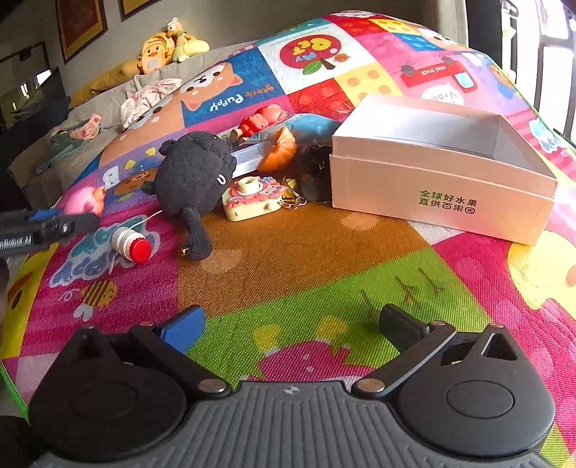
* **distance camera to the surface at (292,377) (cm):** 13.1
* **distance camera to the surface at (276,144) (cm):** 27.6
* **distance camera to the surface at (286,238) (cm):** 21.7
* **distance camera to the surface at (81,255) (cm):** 23.9
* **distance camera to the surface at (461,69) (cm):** 37.1
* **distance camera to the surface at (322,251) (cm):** 20.1
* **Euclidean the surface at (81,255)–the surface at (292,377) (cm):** 27.0
